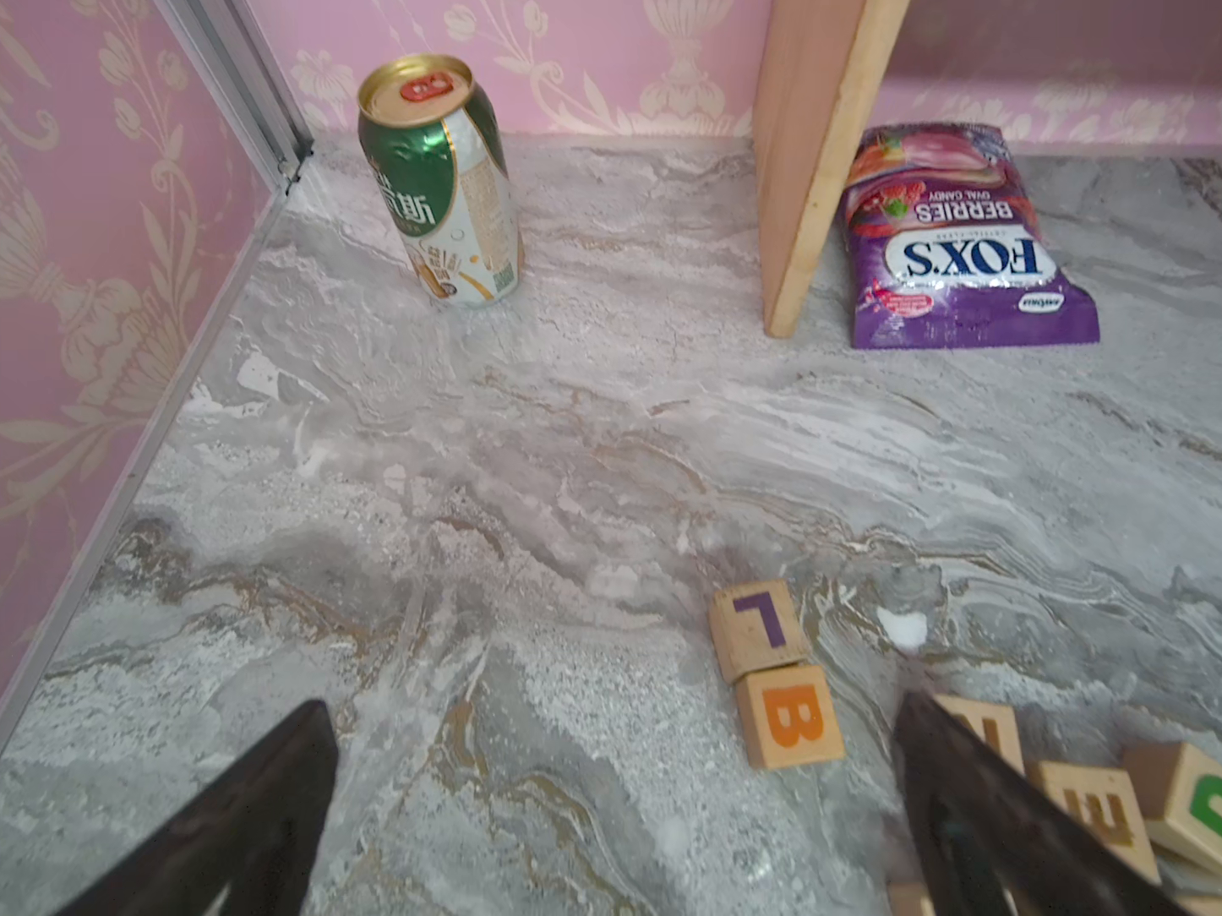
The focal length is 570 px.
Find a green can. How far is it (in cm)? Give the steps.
Location: (428, 128)
Edge pixels: (387, 204), (504, 156)
Apparent span = sqrt((504 - 387)^2 + (204 - 156)^2) = 126 px
Real span: about 6.1 cm
Depth = focal length * real span / apparent span = 570 * 6.1 / 126 = 27.6 cm
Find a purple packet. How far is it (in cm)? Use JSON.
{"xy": [957, 276], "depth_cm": 31.5}
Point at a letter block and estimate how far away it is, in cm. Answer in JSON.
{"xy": [1211, 819], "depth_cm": 18.9}
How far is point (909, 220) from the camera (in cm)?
32.6
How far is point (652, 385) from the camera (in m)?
0.318
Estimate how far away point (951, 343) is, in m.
0.322
